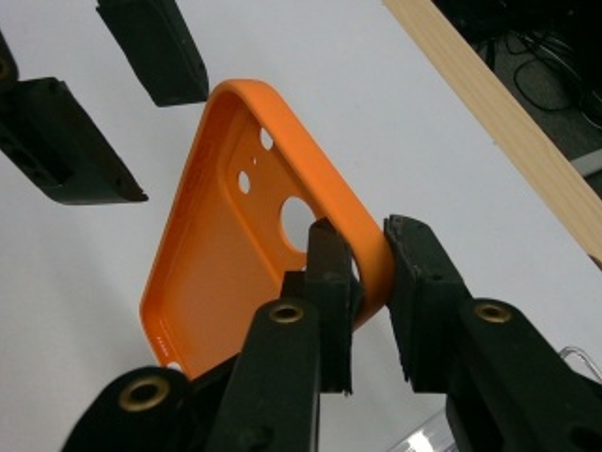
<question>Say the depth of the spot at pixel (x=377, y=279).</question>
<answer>About 8.3 cm from the camera.</answer>
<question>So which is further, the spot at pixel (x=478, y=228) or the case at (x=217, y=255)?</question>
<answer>The spot at pixel (x=478, y=228) sits farther back.</answer>
